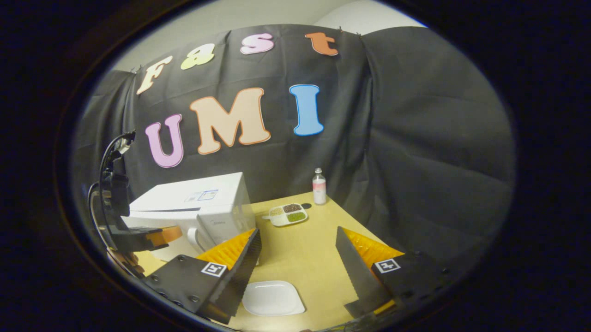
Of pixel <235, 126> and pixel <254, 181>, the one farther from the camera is pixel <254, 181>.
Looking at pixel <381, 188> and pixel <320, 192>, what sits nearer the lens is pixel <320, 192>.
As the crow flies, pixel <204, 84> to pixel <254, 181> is 61.2 centimeters.
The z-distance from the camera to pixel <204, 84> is 48.6 centimeters.
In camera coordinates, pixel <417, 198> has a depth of 52.3 centimeters.
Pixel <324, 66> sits 58.1 centimeters from the camera.
